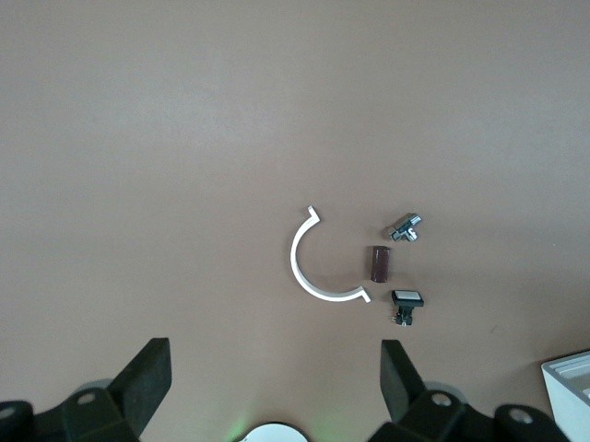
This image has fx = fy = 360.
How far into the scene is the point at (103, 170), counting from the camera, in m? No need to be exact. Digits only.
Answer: 0.64
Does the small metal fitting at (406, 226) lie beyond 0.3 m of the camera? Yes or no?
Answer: yes
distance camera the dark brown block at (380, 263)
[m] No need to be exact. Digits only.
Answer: 0.63
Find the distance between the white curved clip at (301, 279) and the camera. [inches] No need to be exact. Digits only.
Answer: 25
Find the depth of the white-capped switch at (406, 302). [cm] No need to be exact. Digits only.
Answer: 63
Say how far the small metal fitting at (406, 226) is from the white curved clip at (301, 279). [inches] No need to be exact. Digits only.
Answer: 8
